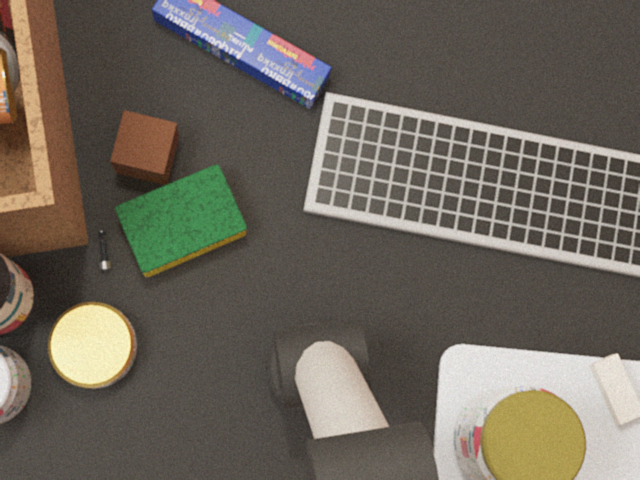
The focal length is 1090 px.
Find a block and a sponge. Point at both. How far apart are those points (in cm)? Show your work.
Block: at (616, 389), depth ≈ 90.5 cm
Sponge: at (181, 220), depth ≈ 110.5 cm
Offset across the image ≈ 41.2 cm
Depth offset = 110.5 - 90.5 = 20.0 cm
Total distance = √(offset across the image² + depth offset²) = √(41.2² + 20.0²) = 45.8 cm
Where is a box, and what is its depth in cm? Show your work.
Location: (245, 46)
Edges: (229, 62), (252, 22)
Apparent span = √((252 - 229)² + (62 - 22)²) = 46 px
True span ≈ 4.8 cm
Distance from the camera = focal length · true span / apparent span = 1090 · 4.8 / 46 = 113.7 cm
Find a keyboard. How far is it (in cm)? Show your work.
Location: (476, 184)
Edges: (471, 243), (494, 126)
Apparent span = √((494 - 471)² + (243 - 126)²) = 119 px
True span ≈ 13.0 cm
Distance from the camera = focal length · true span / apparent span = 1090 · 13.0 / 119 = 119.1 cm
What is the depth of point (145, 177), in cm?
113.3
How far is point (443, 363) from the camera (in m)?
0.911
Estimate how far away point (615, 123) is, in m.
1.198
